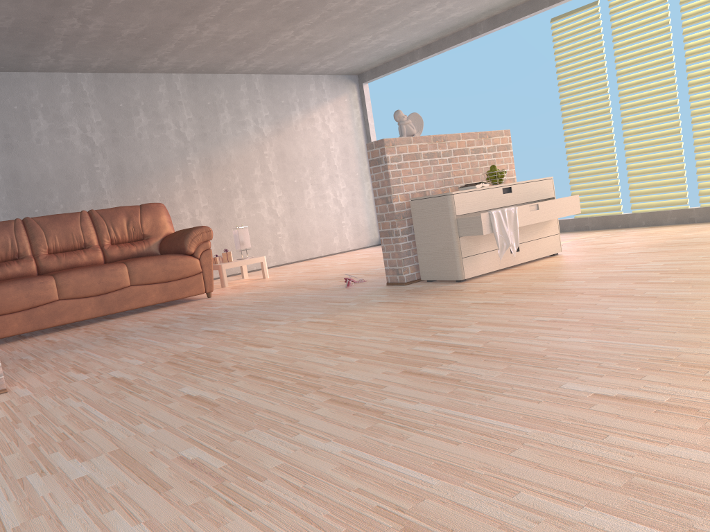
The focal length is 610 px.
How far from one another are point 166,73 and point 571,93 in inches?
177

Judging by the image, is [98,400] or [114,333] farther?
[114,333]

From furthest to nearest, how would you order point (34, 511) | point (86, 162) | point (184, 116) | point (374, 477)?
point (184, 116), point (86, 162), point (34, 511), point (374, 477)

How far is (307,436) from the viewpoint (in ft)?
5.65

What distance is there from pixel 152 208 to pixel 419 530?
5446 millimetres

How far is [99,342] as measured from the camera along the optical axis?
13.1ft

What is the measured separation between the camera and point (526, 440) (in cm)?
147

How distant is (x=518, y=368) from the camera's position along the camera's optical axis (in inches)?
80.8

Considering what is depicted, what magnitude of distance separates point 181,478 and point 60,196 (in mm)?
5674

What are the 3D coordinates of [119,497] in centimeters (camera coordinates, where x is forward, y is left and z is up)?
(151, 58, -57)

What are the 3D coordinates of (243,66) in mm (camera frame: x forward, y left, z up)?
(7375, 1335, 2391)

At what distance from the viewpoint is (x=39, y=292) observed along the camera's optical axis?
15.4 feet

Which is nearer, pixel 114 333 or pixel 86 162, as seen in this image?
pixel 114 333

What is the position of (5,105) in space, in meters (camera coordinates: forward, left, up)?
(6.14, 3.48, 1.60)

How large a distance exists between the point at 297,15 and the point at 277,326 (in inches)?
138

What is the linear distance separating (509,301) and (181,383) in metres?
1.70

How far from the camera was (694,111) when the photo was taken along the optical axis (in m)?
5.44

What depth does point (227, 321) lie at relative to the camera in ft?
13.2

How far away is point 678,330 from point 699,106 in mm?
4001

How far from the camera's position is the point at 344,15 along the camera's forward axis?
601 cm

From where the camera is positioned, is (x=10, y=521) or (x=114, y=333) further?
(x=114, y=333)

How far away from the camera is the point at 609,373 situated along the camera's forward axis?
1.87 meters

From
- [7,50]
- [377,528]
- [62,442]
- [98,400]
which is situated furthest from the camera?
[7,50]
